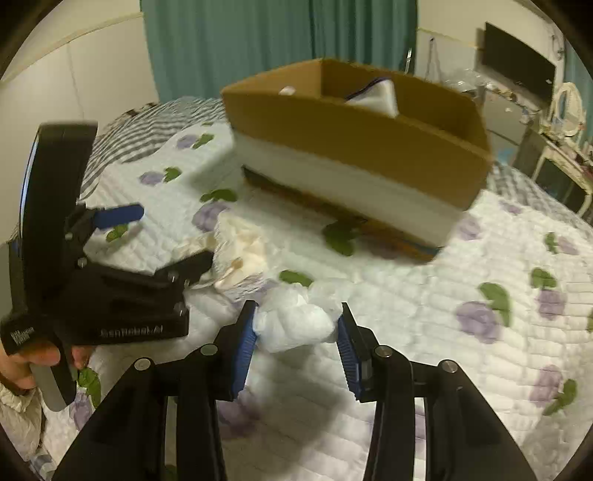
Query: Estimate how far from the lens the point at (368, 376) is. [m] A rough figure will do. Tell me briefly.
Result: 0.06 meters from the camera.
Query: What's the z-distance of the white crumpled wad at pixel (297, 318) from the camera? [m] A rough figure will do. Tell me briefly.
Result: Roughly 0.10 meters.
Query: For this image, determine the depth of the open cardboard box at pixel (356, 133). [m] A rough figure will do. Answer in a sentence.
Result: That's 0.13 meters.
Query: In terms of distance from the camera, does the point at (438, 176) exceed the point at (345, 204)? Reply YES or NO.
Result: NO
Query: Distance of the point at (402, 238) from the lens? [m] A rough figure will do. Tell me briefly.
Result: 0.17 meters, roughly.
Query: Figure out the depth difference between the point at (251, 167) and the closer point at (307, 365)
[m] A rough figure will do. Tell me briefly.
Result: Roughly 0.08 meters farther from the camera.
